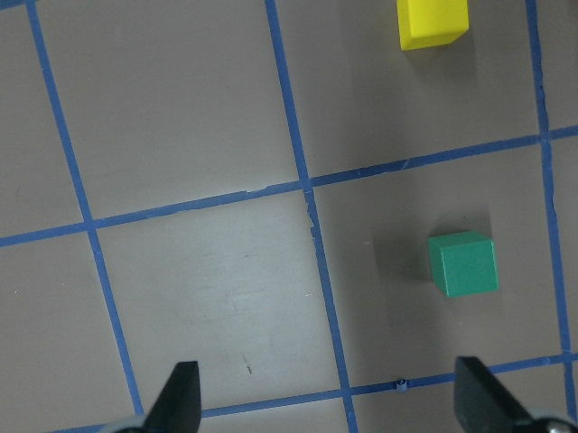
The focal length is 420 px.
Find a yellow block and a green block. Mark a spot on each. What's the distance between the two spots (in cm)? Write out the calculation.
Yellow block: at (430, 23), depth ≈ 35.7 cm
Green block: at (462, 257), depth ≈ 38.9 cm
Gap across the image ≈ 20.8 cm
Depth gap = 38.9 - 35.7 = 3.2 cm
Straight-line distance = √(gap across the image² + depth gap²) = √(20.8² + 3.2²) = 21.0 cm
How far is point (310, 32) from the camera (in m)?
0.410
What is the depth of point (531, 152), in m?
0.417
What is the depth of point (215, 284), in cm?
45.6
